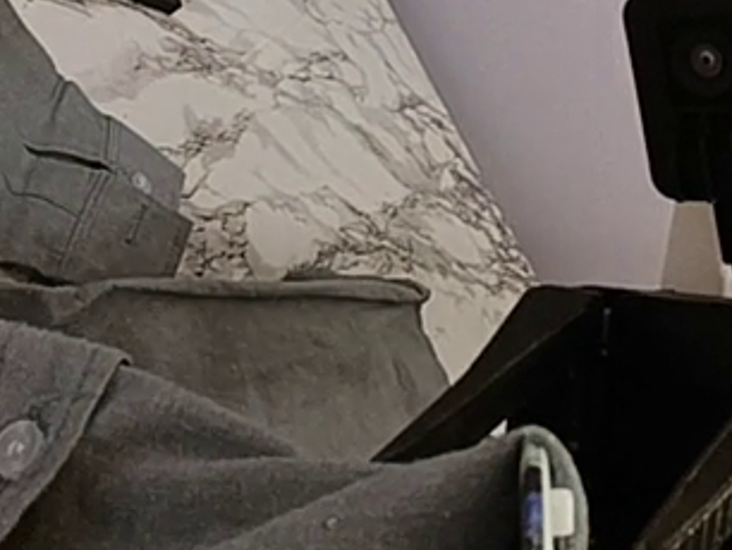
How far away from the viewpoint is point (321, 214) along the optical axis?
0.529 m

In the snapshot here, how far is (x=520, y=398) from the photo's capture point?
0.159 m

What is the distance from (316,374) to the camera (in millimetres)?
420

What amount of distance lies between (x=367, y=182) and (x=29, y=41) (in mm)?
298

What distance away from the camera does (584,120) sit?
80.6 centimetres

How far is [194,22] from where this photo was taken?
0.520 meters

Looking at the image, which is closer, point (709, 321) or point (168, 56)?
point (709, 321)

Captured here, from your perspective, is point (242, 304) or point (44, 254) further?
point (242, 304)

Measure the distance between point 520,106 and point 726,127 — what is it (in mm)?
710

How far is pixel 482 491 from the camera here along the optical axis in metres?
0.097

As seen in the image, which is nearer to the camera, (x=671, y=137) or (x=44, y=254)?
(x=671, y=137)

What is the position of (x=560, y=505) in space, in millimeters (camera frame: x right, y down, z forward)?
(22, 28, 91)

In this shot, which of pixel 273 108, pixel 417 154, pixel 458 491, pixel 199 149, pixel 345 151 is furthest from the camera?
pixel 417 154

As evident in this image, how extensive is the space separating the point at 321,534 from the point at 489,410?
58 mm

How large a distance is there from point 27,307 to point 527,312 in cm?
18.9

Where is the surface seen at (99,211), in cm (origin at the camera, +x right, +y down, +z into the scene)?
(-11.8, -2.6, 34.2)

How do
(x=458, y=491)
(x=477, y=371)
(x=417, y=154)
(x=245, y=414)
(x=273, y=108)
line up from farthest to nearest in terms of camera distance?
(x=417, y=154) → (x=273, y=108) → (x=245, y=414) → (x=477, y=371) → (x=458, y=491)

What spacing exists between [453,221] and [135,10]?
0.343 m

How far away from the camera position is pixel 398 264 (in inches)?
22.64

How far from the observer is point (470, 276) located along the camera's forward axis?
2.198ft

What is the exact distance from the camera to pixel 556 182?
82.2cm

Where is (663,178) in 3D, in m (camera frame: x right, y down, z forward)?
(0.066, -0.021, 0.170)

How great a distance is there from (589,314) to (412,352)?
33.9cm
